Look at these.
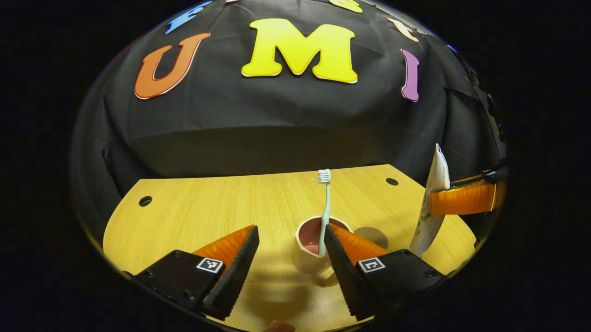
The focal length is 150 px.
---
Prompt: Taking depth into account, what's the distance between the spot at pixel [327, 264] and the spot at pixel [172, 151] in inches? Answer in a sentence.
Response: The segment joining the spot at pixel [327, 264] and the spot at pixel [172, 151] has a length of 20.5in.

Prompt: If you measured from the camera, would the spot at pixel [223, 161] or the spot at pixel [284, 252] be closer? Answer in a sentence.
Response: Between the spot at pixel [223, 161] and the spot at pixel [284, 252], the one that comes first in depth is the spot at pixel [284, 252].

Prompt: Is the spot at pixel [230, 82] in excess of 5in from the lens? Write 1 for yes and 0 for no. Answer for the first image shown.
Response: 1

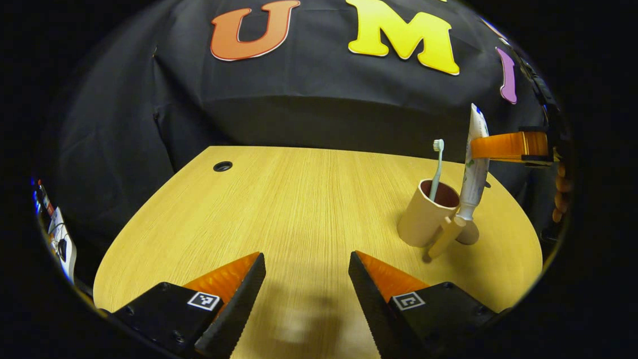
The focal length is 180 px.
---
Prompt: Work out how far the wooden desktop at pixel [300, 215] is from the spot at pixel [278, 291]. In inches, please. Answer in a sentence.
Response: A string stretched from the wooden desktop at pixel [300, 215] to the spot at pixel [278, 291] would measure 6.1in.

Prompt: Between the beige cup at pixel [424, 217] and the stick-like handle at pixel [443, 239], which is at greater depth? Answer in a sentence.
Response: Of the beige cup at pixel [424, 217] and the stick-like handle at pixel [443, 239], the one farther from the camera is the beige cup.

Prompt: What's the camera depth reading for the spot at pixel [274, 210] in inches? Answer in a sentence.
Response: The range from the camera to the spot at pixel [274, 210] is 12.4in.

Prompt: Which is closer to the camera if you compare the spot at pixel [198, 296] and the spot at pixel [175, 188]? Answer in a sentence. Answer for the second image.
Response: Between the spot at pixel [175, 188] and the spot at pixel [198, 296], the nearer to the camera turns out to be the spot at pixel [198, 296].

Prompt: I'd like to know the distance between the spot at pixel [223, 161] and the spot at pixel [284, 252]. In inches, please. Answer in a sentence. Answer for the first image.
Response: The spot at pixel [223, 161] and the spot at pixel [284, 252] are 13.5in apart.

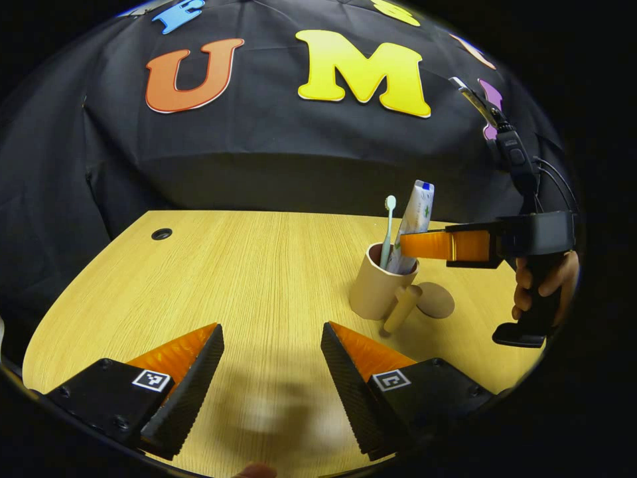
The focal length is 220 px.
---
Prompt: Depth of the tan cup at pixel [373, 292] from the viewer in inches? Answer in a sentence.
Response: From the lens, the tan cup at pixel [373, 292] is about 9.8in away.

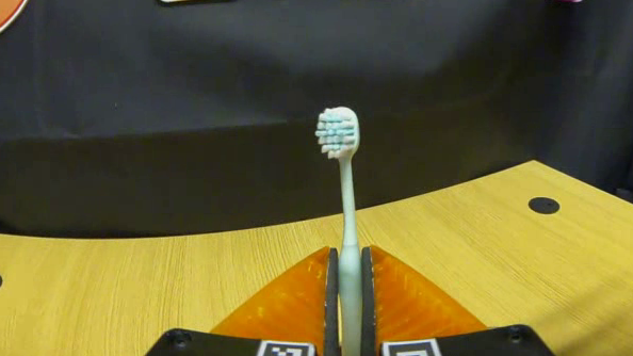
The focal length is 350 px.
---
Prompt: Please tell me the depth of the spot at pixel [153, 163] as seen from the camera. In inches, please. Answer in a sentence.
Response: The estimated depth of the spot at pixel [153, 163] from the camera is 15.4in.

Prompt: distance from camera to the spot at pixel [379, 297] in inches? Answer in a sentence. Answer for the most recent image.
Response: The spot at pixel [379, 297] appears at a camera distance of 4.3in.

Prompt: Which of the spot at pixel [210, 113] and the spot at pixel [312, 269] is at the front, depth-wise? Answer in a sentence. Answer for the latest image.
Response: Between the spot at pixel [210, 113] and the spot at pixel [312, 269], the one closer to the camera is the spot at pixel [312, 269].

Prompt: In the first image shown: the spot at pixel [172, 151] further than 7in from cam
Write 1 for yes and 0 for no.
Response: 1

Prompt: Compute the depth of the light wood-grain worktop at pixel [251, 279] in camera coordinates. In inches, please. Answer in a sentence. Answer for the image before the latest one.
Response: The photo places the light wood-grain worktop at pixel [251, 279] at a depth of 12.3in.

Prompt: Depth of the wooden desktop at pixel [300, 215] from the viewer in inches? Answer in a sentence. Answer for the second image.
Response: The camera sees the wooden desktop at pixel [300, 215] at a depth of 12.2in.

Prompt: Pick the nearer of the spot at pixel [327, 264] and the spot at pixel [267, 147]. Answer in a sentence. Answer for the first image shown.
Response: Between the spot at pixel [327, 264] and the spot at pixel [267, 147], the one that comes first in depth is the spot at pixel [327, 264].

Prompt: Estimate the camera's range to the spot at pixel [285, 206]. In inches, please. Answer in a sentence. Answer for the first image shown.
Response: The camera sees the spot at pixel [285, 206] at a depth of 13.7in.

